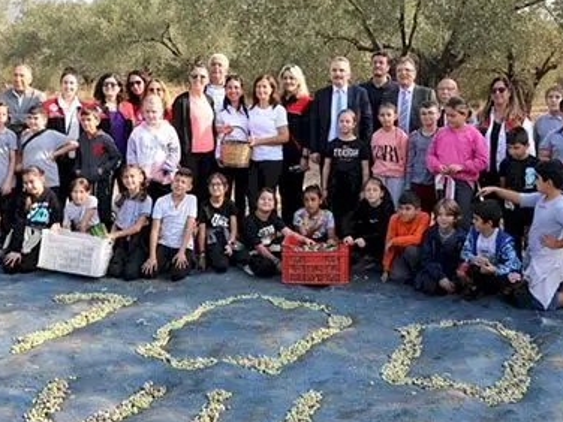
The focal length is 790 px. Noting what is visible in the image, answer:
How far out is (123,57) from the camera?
1114 inches

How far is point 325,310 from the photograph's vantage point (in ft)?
20.7

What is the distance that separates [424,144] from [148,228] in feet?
8.96

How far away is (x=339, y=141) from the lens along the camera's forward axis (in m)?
7.62

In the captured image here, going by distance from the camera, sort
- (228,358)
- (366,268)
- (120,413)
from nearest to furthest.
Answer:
(120,413) < (228,358) < (366,268)

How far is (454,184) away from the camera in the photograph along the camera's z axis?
7.12 meters

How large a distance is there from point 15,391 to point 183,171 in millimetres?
3195

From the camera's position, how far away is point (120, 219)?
7572mm

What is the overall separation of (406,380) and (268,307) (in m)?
1.73

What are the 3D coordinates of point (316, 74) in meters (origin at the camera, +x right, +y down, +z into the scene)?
(0.67, -2.63, 15.11)

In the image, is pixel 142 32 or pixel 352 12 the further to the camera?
pixel 142 32

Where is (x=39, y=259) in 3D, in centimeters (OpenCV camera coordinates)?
(-220, 44, 721)

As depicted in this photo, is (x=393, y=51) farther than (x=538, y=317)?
Yes

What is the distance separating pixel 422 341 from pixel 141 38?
942 inches

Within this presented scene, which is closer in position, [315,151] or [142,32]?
[315,151]

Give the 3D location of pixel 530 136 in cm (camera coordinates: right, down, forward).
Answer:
(231, -69, 728)

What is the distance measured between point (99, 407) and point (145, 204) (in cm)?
327

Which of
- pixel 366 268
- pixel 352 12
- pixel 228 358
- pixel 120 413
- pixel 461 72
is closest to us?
pixel 120 413

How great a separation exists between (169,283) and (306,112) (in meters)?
2.27

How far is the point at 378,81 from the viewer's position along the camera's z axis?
8.06 metres

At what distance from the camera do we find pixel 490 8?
13.3 m

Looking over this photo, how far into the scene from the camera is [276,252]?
741 centimetres

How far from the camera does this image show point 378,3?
46.8 feet
